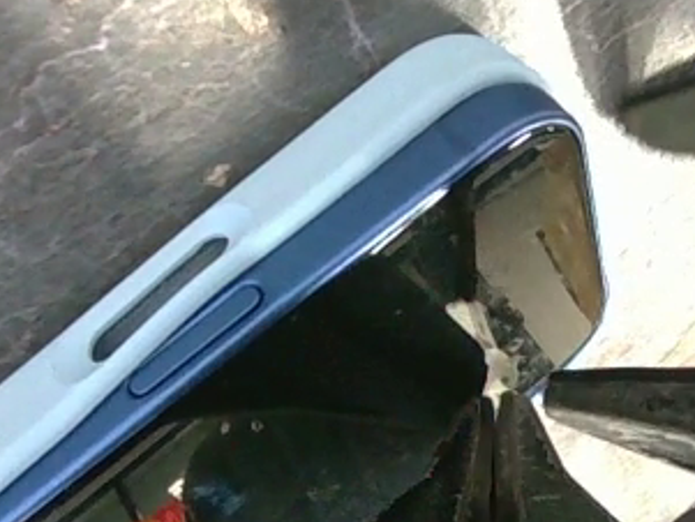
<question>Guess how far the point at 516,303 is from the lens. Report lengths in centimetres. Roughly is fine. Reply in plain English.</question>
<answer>Seen from the camera, the point at 516,303 lies at a depth of 13 cm.</answer>
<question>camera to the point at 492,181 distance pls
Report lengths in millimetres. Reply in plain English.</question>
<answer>In this image, the depth of the point at 492,181 is roughly 108 mm.</answer>
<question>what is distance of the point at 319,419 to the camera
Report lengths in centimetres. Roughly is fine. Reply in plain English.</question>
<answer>The point at 319,419 lies at roughly 13 cm from the camera.</answer>
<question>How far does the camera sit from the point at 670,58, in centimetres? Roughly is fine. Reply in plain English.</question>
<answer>The range from the camera to the point at 670,58 is 14 cm.</answer>
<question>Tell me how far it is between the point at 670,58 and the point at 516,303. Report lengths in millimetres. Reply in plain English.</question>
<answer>The distance of the point at 670,58 from the point at 516,303 is about 47 mm.</answer>
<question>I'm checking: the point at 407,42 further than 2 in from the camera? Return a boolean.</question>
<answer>True</answer>
